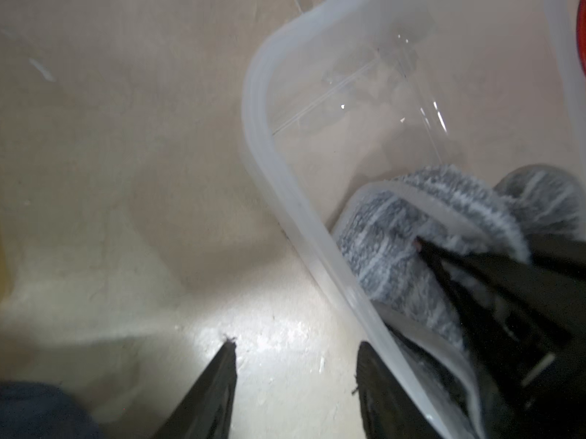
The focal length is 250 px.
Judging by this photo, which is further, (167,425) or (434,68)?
(434,68)

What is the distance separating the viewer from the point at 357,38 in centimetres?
13.6

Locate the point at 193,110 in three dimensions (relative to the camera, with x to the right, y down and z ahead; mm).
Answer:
(-46, -47, 114)

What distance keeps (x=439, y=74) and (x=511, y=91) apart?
73mm

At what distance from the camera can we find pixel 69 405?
0.106 metres

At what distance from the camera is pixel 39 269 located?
102mm

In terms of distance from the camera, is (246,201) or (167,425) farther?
(246,201)

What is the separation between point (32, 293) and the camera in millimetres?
102

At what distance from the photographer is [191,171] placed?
0.116 m

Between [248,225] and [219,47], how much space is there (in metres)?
0.081

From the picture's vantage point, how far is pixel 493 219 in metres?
0.108

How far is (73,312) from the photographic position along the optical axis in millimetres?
107

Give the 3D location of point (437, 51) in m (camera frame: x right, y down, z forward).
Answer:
(0.093, -0.103, 0.155)

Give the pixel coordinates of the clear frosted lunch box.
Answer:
(262,152)

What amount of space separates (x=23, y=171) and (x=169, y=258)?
61mm

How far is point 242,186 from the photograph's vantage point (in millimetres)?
124

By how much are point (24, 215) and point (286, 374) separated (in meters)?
0.140

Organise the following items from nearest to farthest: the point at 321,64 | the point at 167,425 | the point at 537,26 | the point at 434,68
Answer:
the point at 167,425
the point at 321,64
the point at 434,68
the point at 537,26
